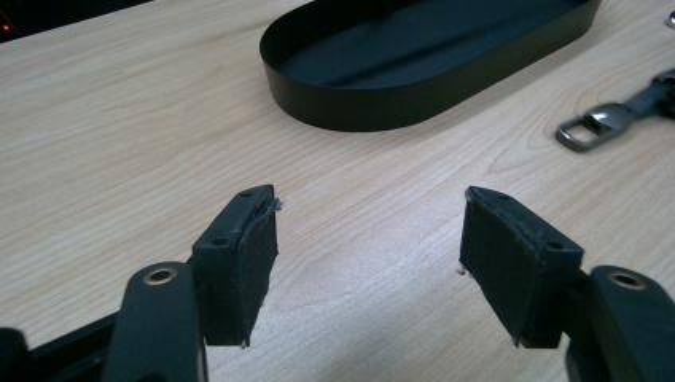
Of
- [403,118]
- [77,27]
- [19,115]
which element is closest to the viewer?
[403,118]

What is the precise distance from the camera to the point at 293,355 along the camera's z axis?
0.13 meters

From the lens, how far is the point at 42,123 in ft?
0.83

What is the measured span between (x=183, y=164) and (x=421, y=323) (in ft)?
0.53

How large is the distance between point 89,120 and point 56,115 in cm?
3.3

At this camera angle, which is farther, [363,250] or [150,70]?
[150,70]

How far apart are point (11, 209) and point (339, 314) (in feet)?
0.66

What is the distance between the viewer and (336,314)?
14.0cm

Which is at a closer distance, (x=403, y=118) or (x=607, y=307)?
(x=607, y=307)

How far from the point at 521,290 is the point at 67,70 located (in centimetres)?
39.2

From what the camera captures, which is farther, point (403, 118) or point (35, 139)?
point (35, 139)

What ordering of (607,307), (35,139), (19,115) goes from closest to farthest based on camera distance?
(607,307)
(35,139)
(19,115)

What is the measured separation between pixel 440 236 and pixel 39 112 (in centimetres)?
31.0

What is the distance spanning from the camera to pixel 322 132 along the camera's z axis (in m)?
0.22

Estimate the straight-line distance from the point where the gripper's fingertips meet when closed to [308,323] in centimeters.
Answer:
5.6

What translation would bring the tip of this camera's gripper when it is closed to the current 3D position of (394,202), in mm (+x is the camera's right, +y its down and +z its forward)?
(19, -2, 62)

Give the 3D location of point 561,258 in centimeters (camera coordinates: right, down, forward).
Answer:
(4.4, 1.3, 6.7)

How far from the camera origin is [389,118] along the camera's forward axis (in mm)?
208

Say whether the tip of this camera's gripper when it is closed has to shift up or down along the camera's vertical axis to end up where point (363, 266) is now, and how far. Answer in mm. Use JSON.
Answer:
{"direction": "down", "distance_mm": 26}

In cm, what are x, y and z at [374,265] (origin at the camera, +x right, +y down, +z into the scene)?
(1.6, 3.3, 15.3)

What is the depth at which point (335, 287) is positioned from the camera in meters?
0.15

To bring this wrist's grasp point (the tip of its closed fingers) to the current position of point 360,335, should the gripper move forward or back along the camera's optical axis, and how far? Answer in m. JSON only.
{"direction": "forward", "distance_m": 0.020}

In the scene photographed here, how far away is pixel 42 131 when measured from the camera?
24.8 cm

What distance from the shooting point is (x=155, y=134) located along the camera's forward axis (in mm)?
234

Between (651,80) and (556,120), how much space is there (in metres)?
0.06

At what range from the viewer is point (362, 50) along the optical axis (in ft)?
0.93

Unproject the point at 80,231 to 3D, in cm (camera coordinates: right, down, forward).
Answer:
(-13.6, 2.1, 18.1)
